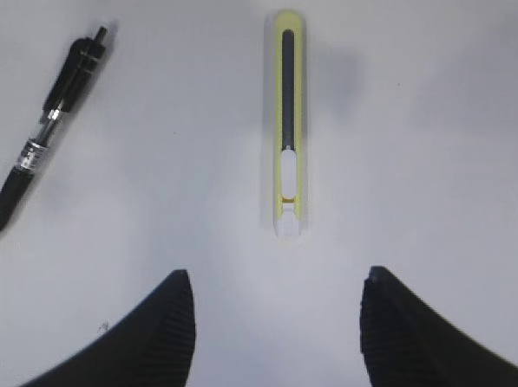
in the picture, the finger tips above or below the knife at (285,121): below
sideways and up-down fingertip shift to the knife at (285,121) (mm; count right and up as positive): [9, 11]
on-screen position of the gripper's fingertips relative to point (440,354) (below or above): above
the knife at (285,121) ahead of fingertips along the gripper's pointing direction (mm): 132
